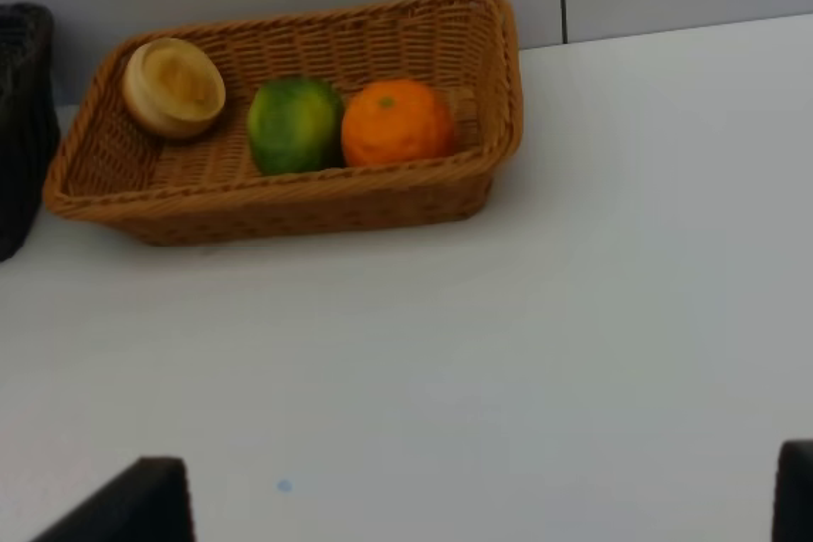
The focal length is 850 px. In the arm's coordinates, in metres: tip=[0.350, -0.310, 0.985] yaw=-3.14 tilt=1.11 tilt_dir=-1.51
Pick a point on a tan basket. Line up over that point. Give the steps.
Tan basket: pixel (165, 192)
Spot straight below the gripper: below the picture
Gap right in the picture ≈ -0.200 m
Gap up in the picture ≈ 0.318 m
Picture right, in the arm's axes = (cos(yaw), sin(yaw)) = (cos(-3.14), sin(-3.14)) = (-1.000, -0.002)
Picture up, in the arm's axes = (-sin(yaw), cos(yaw)) = (0.002, -1.000)
Move = gap right × picture right + gap up × picture up = -0.200 × (-1.000, -0.002) + 0.318 × (0.002, -1.000) = (0.201, -0.318) m
Goal = tip + move = (0.350, -0.310) + (0.201, -0.318) = (0.551, -0.628) m
Distance to move = √(0.201² + (-0.318)²) = 0.376 m
Already lined up (within 0.02 m)? 0.376 ≥ 0.02, so no
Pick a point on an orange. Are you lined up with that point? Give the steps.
Orange: pixel (399, 121)
Spot straight below the gripper: below the picture
Gap right in the picture ≈ -0.060 m
Gap up in the picture ≈ 0.359 m
Picture right, in the arm's axes = (cos(yaw), sin(yaw)) = (cos(-3.14), sin(-3.14)) = (-1.000, -0.002)
Picture up, in the arm's axes = (-sin(yaw), cos(yaw)) = (0.002, -1.000)
Move = gap right × picture right + gap up × picture up = -0.060 × (-1.000, -0.002) + 0.359 × (0.002, -1.000) = (0.061, -0.359) m
Goal = tip + move = (0.350, -0.310) + (0.061, -0.359) = (0.411, -0.669) m
Distance to move = √(0.061² + (-0.359)²) = 0.364 m
Lined up (within 0.02 m)? 0.364 ≥ 0.02, so no
